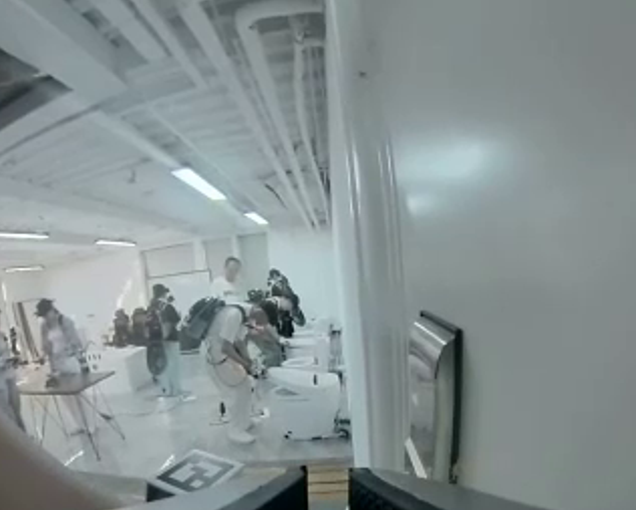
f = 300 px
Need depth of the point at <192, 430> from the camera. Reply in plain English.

From the viewpoint of this photo, the point at <192, 430> is 2.69 metres away.

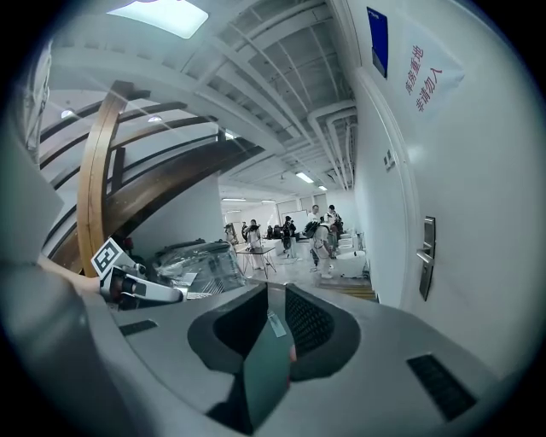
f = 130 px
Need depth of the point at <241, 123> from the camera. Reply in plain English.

From the viewpoint of this photo, the point at <241, 123> is 1.26 metres away.

